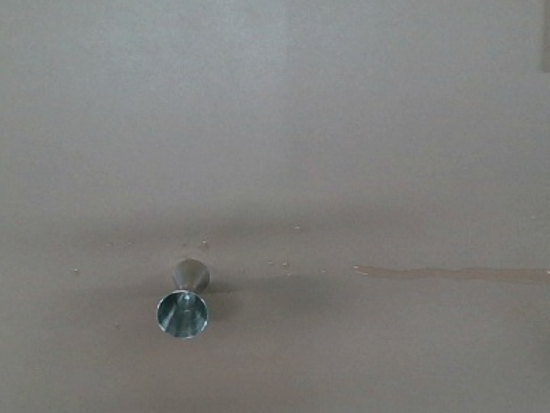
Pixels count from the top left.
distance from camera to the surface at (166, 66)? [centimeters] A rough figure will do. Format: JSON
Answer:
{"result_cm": 57}
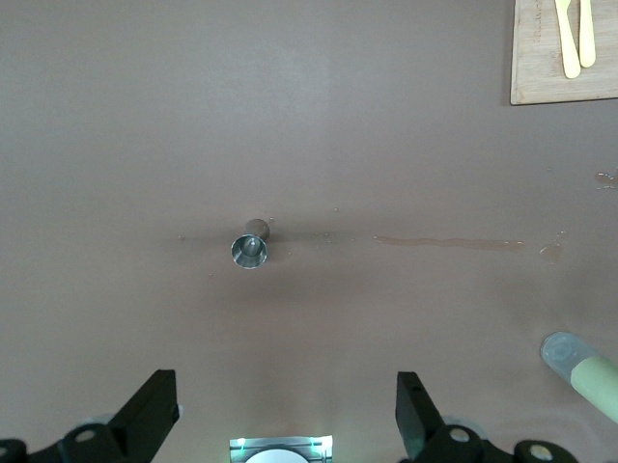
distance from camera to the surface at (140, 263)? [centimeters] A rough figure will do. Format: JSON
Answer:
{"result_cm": 62}
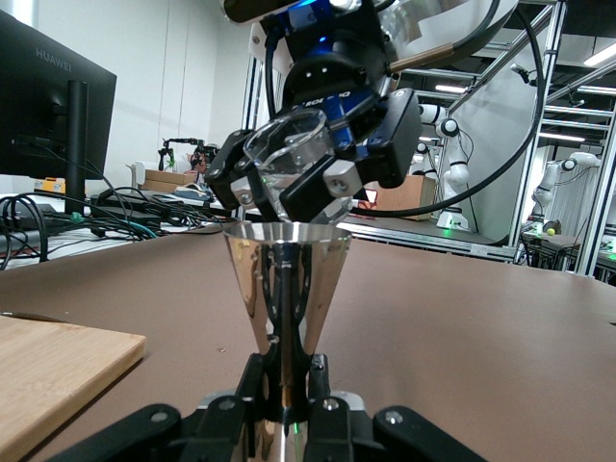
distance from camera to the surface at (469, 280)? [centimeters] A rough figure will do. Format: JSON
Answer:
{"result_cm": 89}
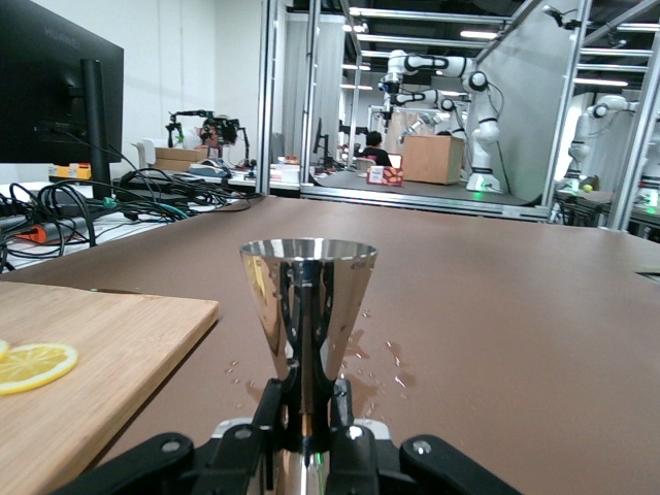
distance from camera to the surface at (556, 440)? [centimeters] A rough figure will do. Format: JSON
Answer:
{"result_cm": 26}
